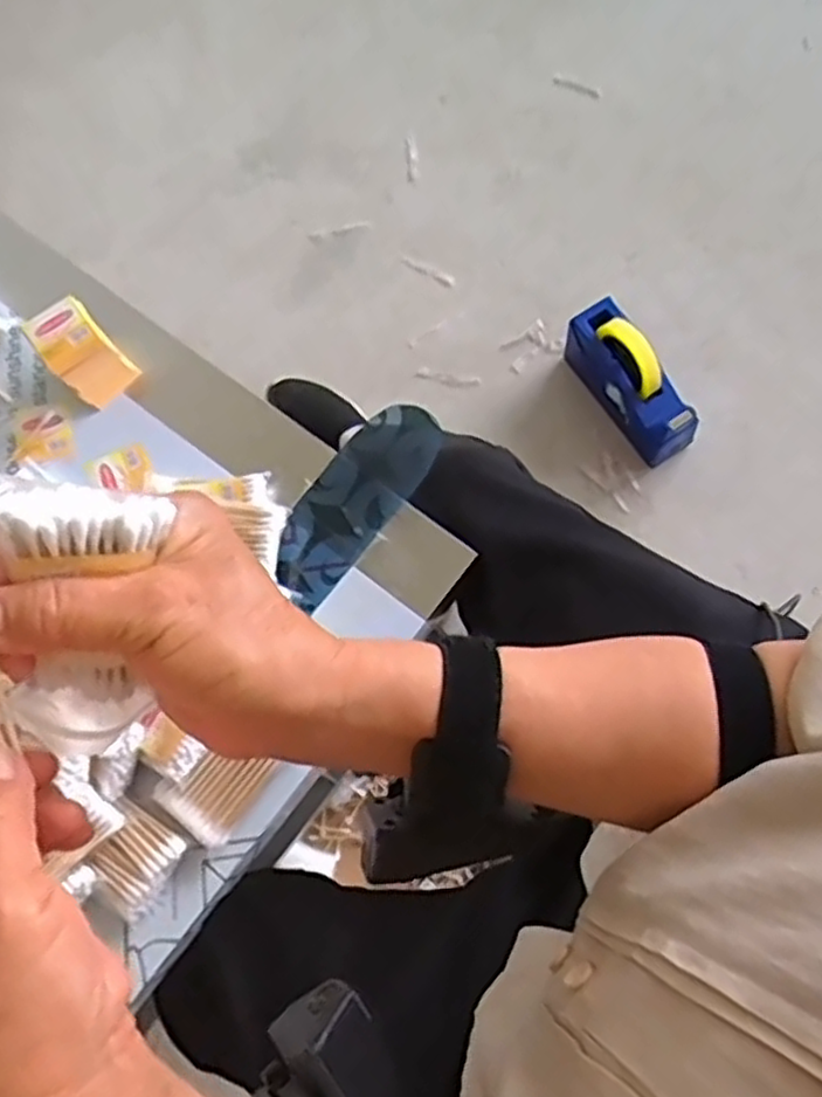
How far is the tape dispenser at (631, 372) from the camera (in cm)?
101.0
